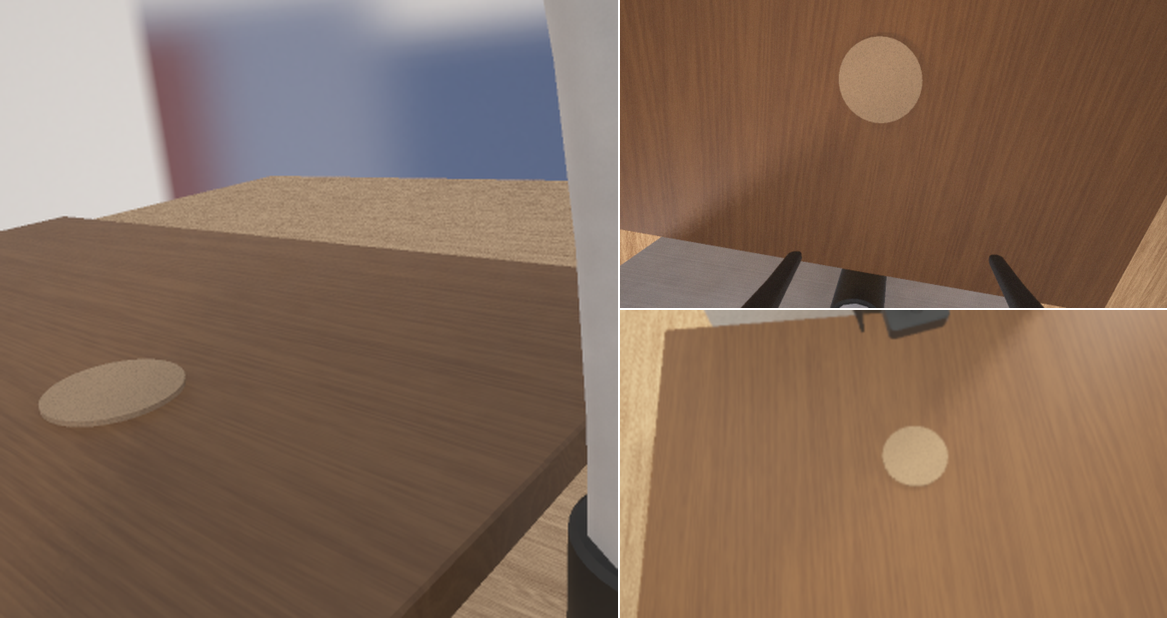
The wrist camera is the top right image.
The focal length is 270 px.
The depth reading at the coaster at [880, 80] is 333 millimetres.
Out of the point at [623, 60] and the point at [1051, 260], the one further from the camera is the point at [1051, 260].
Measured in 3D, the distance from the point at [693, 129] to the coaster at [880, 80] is 262 millimetres.
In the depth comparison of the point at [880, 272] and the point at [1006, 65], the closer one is the point at [1006, 65].
